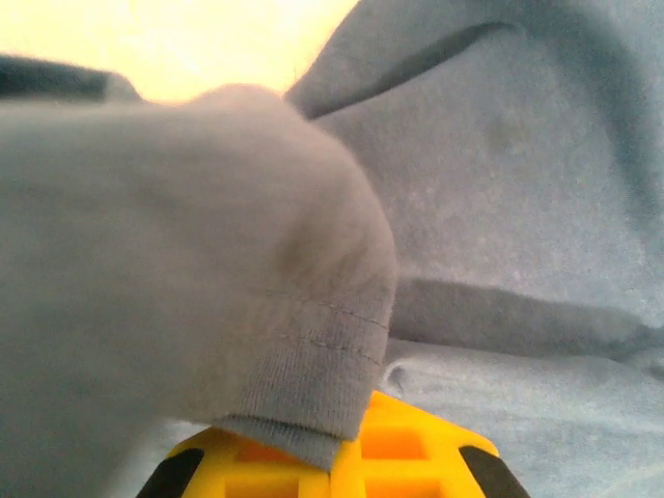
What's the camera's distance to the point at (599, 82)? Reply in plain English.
It's 12.4cm away.

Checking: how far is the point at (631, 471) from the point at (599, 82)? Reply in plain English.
Just about 12.7cm.

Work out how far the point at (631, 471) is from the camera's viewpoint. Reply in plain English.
13.5cm from the camera.

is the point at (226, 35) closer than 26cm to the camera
Yes.

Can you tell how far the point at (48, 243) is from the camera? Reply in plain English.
Depth: 10.2cm.

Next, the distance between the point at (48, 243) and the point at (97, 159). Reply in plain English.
Close to 2.5cm.

